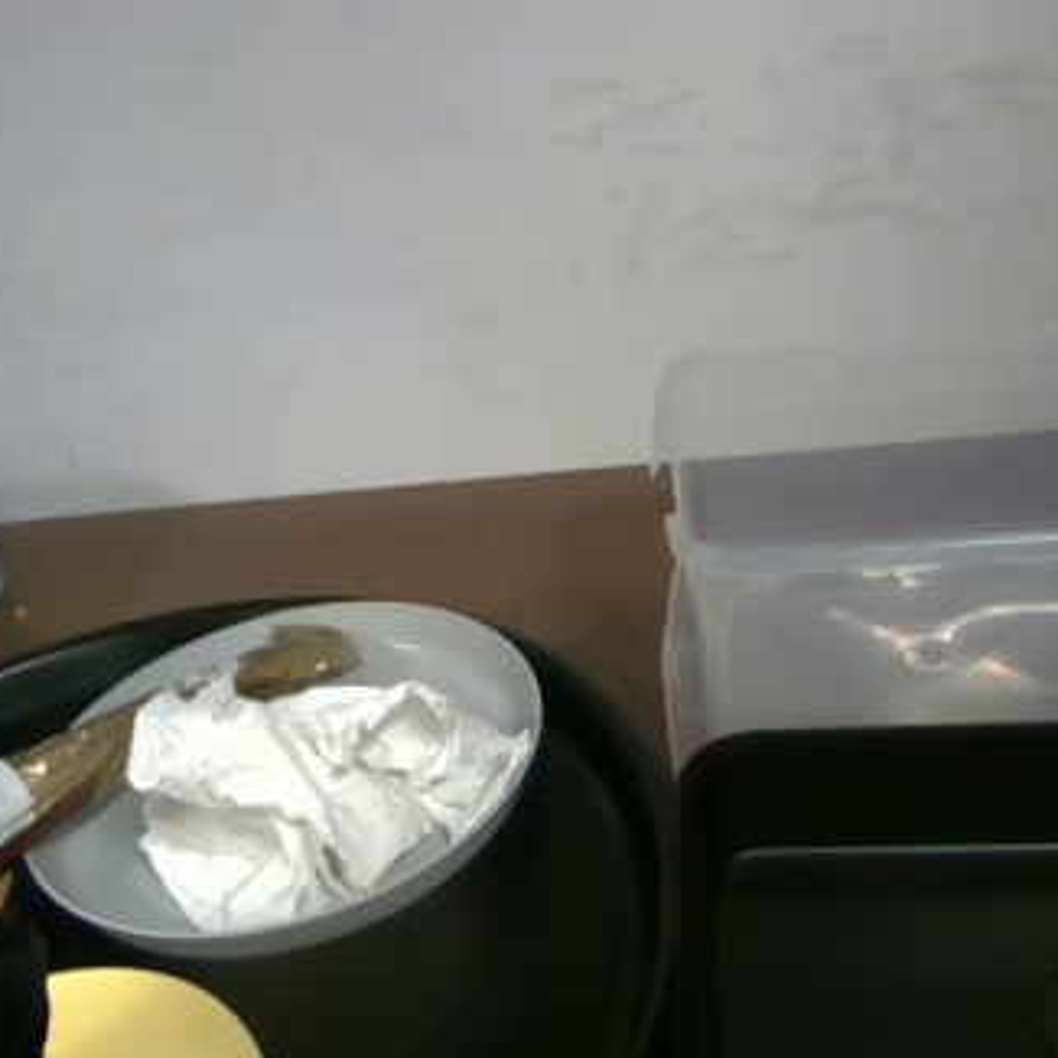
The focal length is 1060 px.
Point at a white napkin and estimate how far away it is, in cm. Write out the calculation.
Pixel: (301, 786)
Edges: (148, 804), (496, 804)
Size in pixels = 496 − 148 = 348 px
Physical size ≈ 11.1 cm
Distance = focal length × physical size / size in pixels = 1060 × 11.1 / 348 = 33.8 cm
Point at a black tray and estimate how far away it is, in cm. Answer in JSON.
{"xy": [454, 1027], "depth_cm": 29.0}
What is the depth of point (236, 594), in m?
0.542
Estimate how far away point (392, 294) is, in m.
0.583
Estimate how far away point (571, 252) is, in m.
0.566
